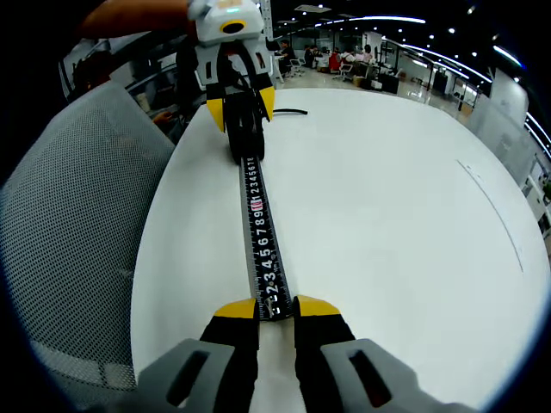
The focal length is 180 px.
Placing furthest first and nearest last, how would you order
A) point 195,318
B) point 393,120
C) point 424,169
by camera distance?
1. point 393,120
2. point 424,169
3. point 195,318

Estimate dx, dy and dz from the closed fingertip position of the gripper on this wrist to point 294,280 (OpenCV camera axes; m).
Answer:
(0.009, -0.008, 0.012)

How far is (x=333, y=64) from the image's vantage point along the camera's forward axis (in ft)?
11.159

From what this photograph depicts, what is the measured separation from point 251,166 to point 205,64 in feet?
0.503

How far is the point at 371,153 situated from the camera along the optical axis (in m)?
0.243

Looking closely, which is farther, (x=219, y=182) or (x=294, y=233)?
(x=219, y=182)

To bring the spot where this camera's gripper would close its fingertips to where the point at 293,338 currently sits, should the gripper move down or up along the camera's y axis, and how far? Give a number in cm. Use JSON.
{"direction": "down", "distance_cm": 2.9}

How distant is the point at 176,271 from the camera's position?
143 mm

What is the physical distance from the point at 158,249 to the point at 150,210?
6.9 centimetres

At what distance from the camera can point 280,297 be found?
11.7cm

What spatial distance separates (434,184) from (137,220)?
435mm

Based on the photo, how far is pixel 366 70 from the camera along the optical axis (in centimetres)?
300.3

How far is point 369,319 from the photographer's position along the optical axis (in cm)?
11.1

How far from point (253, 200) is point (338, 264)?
0.099 metres

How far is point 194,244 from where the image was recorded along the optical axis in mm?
161

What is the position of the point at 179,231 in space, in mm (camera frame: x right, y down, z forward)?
(-105, 20, 171)

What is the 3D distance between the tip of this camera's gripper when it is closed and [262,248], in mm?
41

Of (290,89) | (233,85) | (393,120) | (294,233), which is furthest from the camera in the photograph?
(233,85)

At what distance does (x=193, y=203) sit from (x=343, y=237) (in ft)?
0.545

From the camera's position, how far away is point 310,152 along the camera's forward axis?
0.244 m

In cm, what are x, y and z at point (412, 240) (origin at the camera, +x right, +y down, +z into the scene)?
(13.8, 2.9, 14.9)

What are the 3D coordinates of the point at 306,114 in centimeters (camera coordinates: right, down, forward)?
(5.8, -20.3, 33.6)

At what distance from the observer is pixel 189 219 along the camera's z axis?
7.09 inches

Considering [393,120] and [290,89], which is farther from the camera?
[290,89]

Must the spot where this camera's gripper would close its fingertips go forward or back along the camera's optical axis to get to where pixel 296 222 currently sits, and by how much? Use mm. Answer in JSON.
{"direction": "forward", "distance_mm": 47}

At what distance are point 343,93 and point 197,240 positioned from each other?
0.594 meters

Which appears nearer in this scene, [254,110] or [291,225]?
[291,225]
